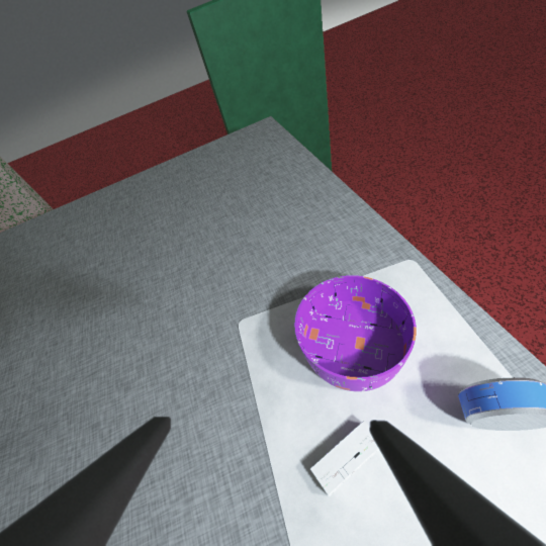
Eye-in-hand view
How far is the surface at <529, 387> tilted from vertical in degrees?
80
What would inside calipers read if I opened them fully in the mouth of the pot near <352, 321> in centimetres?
15.0
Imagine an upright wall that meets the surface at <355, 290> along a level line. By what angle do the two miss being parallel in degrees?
5
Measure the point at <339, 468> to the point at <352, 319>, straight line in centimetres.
20.5
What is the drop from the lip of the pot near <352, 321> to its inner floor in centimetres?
5.9
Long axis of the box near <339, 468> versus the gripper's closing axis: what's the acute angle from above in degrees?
35
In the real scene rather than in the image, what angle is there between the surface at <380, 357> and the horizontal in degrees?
0
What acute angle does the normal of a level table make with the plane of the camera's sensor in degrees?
50
